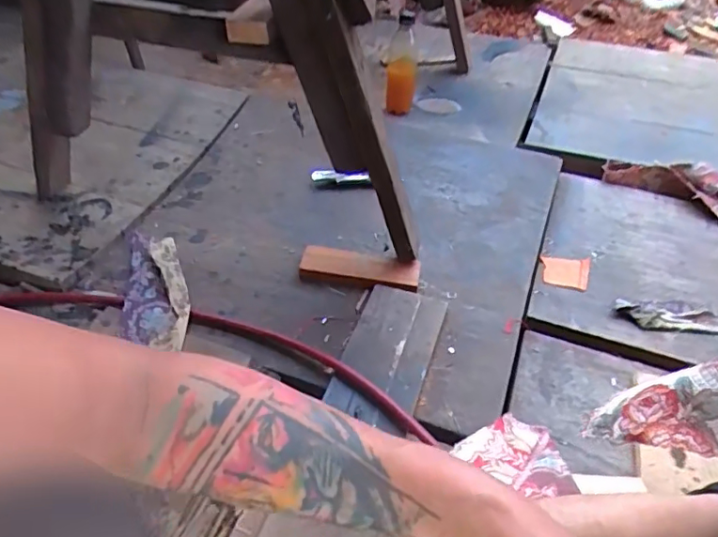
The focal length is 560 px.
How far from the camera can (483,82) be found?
50.36 inches

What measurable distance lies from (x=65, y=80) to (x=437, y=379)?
658mm

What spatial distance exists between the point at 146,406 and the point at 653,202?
0.932 meters

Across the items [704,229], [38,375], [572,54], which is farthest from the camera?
[572,54]

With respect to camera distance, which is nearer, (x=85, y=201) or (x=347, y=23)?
(x=347, y=23)

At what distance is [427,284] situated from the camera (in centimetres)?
81.0

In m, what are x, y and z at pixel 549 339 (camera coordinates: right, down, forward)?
(0.259, 0.097, 0.756)

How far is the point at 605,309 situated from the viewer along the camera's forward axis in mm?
795

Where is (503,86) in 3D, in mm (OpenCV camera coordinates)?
(329, -414, 1266)

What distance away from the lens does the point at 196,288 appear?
0.794 meters

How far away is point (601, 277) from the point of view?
851mm

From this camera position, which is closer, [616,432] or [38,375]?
[38,375]

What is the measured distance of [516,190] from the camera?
0.930 meters

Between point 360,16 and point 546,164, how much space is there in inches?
18.95

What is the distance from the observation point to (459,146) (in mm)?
998

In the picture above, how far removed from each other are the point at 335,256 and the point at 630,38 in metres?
1.199

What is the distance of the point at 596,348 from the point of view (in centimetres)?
74.0

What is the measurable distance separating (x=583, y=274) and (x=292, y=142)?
1.988 feet

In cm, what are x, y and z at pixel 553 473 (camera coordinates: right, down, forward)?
(20.5, 21.7, 58.7)

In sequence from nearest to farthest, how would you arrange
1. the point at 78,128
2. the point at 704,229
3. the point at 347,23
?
the point at 347,23 < the point at 78,128 < the point at 704,229

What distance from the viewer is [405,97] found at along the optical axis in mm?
1204

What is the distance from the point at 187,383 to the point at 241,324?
1.429 feet

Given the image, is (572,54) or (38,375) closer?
(38,375)
